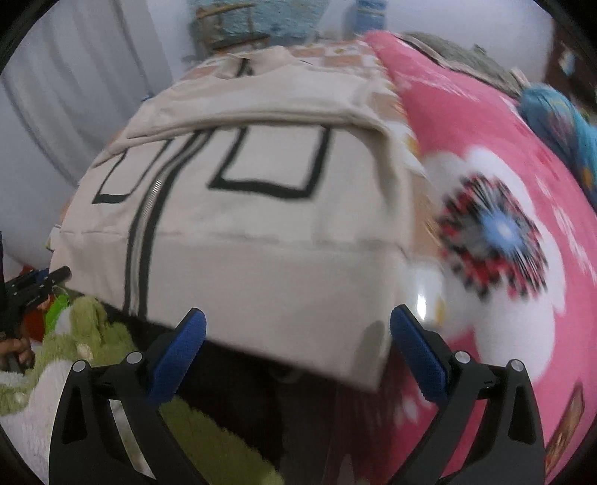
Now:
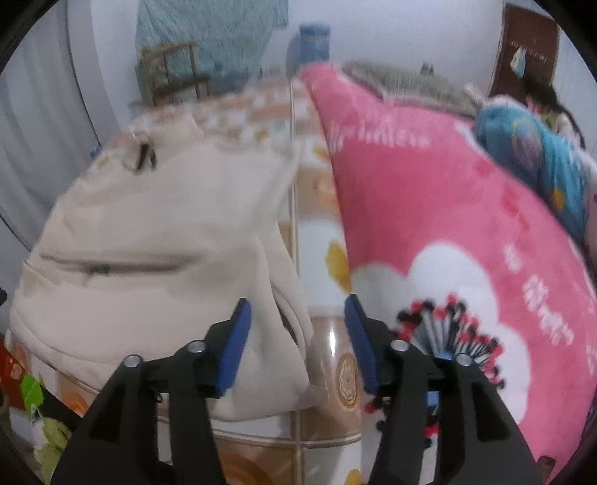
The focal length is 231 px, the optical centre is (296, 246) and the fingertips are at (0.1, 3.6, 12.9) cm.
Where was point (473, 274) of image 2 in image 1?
[513, 176]
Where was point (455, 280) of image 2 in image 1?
[500, 172]
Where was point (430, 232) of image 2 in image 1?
[479, 142]
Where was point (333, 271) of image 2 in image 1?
[410, 148]
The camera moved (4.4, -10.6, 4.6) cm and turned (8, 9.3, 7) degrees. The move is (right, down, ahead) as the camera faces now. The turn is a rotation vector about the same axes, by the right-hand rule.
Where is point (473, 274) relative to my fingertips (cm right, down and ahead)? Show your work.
Same point in image 1: (513, 176)
Lens distortion: too large to triangulate
Depth ≈ 16.4 cm
Right of the camera ≈ 16.3 cm
Down from the camera ≈ 2.5 cm
Offset = (right, down, depth) - fingertips = (16.3, 2.5, 16.4) - (0.1, 3.6, 12.9) = (16.2, -1.1, 3.5) cm
Would closing now pinch that exact spot? no
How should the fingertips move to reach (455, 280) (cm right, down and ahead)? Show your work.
Same point in image 1: (500, 172)
Lens distortion: too large to triangulate
Depth ≈ 16.0 cm
Right of the camera ≈ 13.6 cm
Down from the camera ≈ 2.9 cm
Offset = (right, down, depth) - fingertips = (13.6, 2.9, 16.0) - (0.1, 3.6, 12.9) = (13.5, -0.7, 3.1) cm
Would closing now pinch that exact spot? no
